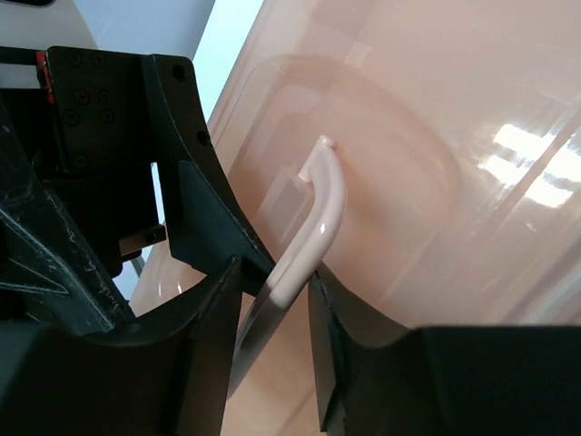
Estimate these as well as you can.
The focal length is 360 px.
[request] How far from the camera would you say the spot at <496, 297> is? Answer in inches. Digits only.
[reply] 6.4
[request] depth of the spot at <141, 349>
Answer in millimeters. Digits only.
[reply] 47
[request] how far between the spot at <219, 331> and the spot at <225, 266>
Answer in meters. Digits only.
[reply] 0.034
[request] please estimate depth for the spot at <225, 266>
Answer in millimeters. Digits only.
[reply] 126
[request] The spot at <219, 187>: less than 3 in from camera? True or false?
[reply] false
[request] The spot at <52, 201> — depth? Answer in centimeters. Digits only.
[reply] 11.0
